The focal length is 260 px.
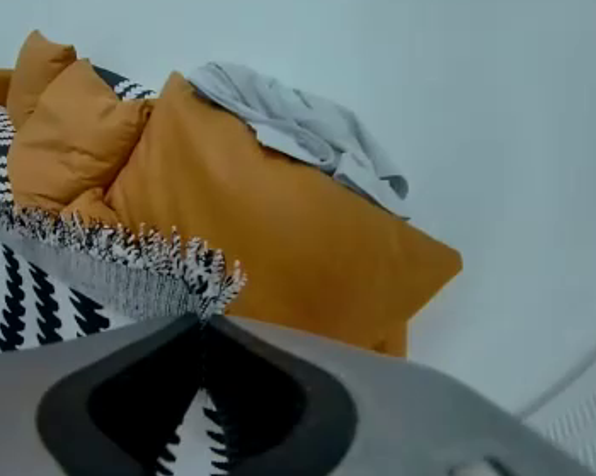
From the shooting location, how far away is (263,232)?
0.296 m

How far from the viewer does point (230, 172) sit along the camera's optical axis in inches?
11.92

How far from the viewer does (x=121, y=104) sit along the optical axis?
1.139 feet

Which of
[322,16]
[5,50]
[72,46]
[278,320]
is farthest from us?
[5,50]

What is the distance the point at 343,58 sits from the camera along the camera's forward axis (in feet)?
1.238

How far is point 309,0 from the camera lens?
1.153 ft

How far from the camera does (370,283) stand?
30.1cm

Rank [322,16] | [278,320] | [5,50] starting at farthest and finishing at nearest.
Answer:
[5,50] > [322,16] > [278,320]

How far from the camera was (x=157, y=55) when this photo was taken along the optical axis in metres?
0.481

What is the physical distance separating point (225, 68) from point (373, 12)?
0.859 ft

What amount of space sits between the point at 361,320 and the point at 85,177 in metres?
0.470

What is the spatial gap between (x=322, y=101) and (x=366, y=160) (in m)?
0.119

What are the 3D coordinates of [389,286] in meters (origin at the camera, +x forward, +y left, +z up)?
(0.304, -0.103, -0.055)

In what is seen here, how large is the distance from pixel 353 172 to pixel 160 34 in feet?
1.950

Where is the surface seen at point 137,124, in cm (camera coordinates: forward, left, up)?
(35.2, 26.8, 19.3)

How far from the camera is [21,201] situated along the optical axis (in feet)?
0.972

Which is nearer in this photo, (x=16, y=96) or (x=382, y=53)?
(x=382, y=53)

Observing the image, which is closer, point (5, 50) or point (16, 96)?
point (16, 96)

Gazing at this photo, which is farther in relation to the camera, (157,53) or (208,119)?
(157,53)

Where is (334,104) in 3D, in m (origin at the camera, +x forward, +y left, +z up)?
(0.391, -0.068, 0.208)

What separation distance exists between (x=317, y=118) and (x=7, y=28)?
203.2 centimetres

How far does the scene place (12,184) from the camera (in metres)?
0.306

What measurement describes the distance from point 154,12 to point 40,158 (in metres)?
0.489
